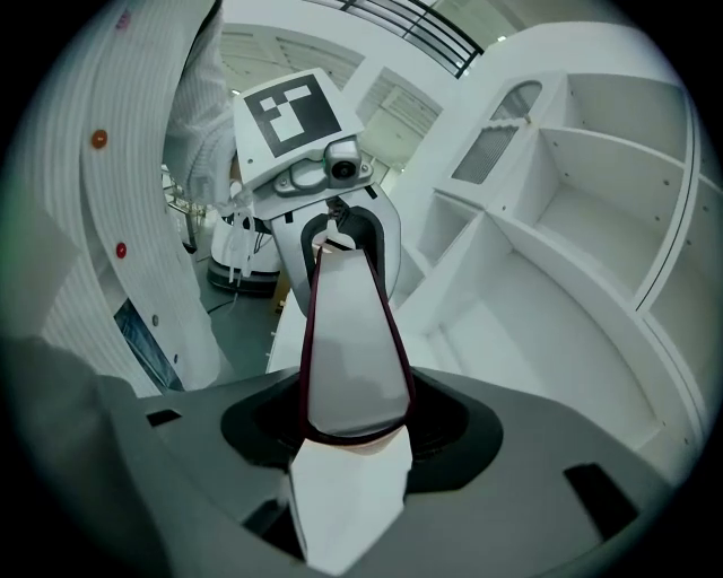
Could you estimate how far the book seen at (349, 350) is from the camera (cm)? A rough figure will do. About 10 cm
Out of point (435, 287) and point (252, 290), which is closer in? Point (435, 287)
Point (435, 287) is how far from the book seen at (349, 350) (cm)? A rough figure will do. About 51 cm
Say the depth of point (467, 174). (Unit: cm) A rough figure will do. About 46 cm
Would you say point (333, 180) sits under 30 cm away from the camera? Yes
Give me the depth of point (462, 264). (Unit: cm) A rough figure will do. About 49 cm
